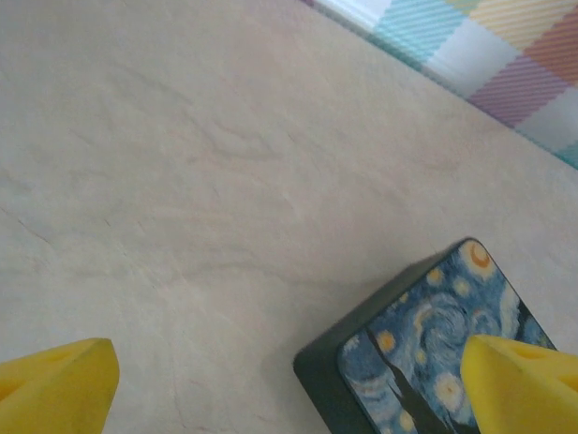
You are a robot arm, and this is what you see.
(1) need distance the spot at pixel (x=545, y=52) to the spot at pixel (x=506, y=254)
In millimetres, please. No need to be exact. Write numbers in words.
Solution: Two hundred fifty-nine millimetres.
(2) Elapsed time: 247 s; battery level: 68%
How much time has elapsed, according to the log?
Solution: 247 seconds
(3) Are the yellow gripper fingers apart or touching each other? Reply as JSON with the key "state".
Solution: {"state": "apart"}
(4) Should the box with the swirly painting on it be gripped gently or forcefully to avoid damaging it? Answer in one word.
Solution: Gently
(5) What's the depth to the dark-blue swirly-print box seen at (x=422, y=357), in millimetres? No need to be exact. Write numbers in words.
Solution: Two hundred forty-three millimetres.
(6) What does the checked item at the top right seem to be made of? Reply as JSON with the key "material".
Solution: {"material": "fabric"}
